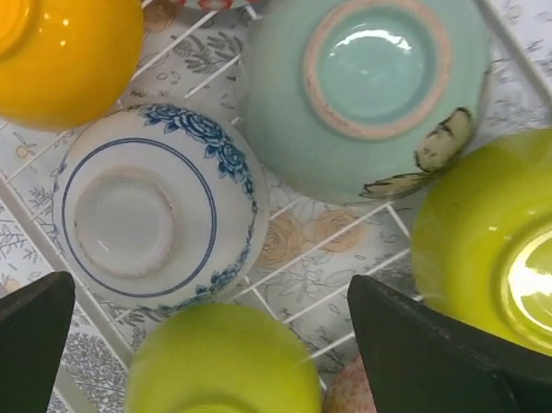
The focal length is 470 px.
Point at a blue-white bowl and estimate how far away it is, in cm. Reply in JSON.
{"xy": [160, 200], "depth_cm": 20.3}
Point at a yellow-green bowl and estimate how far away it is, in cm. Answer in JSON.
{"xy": [222, 403], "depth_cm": 21.2}
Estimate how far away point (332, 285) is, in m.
0.30
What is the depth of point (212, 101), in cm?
29.2
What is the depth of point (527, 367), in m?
0.08
